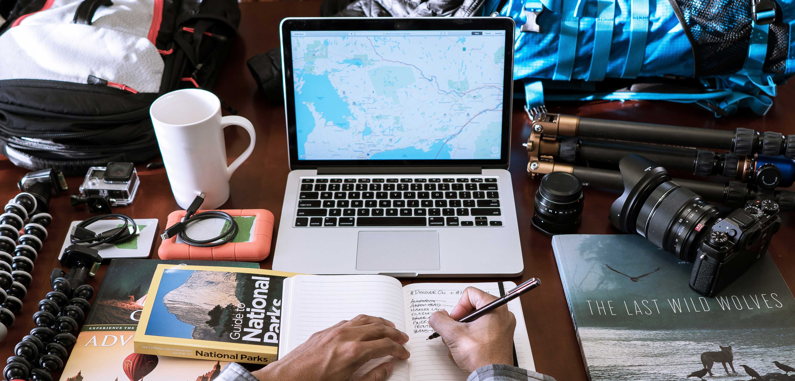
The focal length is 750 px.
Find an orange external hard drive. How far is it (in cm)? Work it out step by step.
Pixel: (212, 227)
Edge pixels: (160, 245), (273, 232)
Apparent size = sqrt((273 - 160)^2 + (245 - 232)^2) = 114 px
Real size: about 14.1 cm
Distance from the camera = focal length * real size / apparent size = 750 * 14.1 / 114 = 92.8 cm
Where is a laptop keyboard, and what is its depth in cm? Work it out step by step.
Pixel: (398, 201)
Edge pixels: (298, 201), (498, 201)
Apparent size = 498 - 298 = 200 px
Real size: about 26.3 cm
Distance from the camera = focal length * real size / apparent size = 750 * 26.3 / 200 = 98.6 cm
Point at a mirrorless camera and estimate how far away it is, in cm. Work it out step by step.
Pixel: (692, 224)
Edge pixels: (624, 191), (759, 256)
Apparent size = sqrt((759 - 624)^2 + (256 - 191)^2) = 150 px
Real size: about 17.5 cm
Distance from the camera = focal length * real size / apparent size = 750 * 17.5 / 150 = 87.5 cm
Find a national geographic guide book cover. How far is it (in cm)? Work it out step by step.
Pixel: (213, 314)
Edge pixels: (141, 317), (280, 311)
Apparent size = sqrt((280 - 141)^2 + (317 - 311)^2) = 139 px
Real size: about 15.4 cm
Distance from the camera = focal length * real size / apparent size = 750 * 15.4 / 139 = 83.1 cm
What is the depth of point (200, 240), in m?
0.93
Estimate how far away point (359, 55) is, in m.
0.97
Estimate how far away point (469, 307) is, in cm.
83.5
